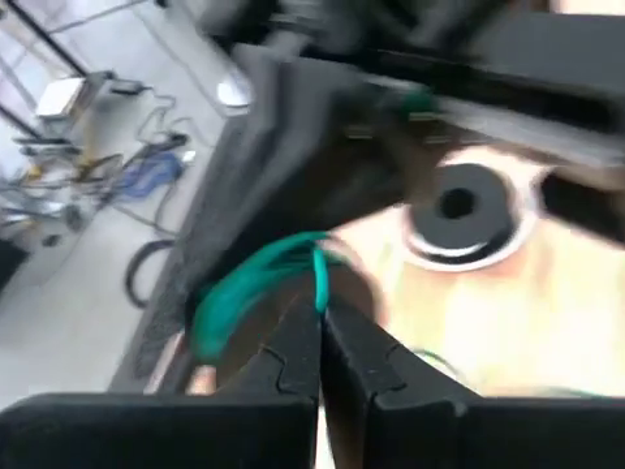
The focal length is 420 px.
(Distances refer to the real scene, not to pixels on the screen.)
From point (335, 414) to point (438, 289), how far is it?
0.750 feet

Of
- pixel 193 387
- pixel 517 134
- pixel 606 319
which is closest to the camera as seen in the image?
pixel 517 134

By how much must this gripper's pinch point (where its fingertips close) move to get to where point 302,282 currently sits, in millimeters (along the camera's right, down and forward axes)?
(-5, -5, 21)

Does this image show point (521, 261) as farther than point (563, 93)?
Yes

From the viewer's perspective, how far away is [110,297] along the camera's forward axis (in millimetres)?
1598

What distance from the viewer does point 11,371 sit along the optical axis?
163.1 cm

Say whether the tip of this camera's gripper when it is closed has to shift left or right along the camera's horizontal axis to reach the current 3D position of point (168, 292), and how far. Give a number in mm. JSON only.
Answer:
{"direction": "left", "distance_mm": 234}

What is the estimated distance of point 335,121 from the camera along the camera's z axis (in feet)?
0.386

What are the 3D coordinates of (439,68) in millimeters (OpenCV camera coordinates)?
(33, -43, 113)

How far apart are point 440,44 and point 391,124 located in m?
0.023

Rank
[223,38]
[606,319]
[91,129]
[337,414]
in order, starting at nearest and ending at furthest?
[337,414]
[223,38]
[606,319]
[91,129]

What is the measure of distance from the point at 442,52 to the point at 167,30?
9.879 ft

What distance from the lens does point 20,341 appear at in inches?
67.09

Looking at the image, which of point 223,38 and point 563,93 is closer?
point 563,93

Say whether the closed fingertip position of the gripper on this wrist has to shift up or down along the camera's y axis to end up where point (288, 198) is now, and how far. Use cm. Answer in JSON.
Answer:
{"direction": "up", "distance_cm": 3.1}

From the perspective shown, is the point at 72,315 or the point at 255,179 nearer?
the point at 255,179

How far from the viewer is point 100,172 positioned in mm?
2105

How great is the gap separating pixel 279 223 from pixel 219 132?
5.930 feet

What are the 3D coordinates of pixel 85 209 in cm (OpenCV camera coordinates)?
(-112.4, -12.6, 200.3)

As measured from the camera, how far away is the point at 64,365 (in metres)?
1.519

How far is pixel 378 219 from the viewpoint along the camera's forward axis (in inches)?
13.63

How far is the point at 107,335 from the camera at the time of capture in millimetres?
1502

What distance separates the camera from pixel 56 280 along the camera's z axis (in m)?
1.805

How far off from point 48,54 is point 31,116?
41.9cm

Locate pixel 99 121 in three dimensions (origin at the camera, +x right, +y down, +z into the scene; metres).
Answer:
(-1.266, -0.670, 2.418)

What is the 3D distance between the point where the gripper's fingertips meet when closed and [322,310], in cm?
1.8
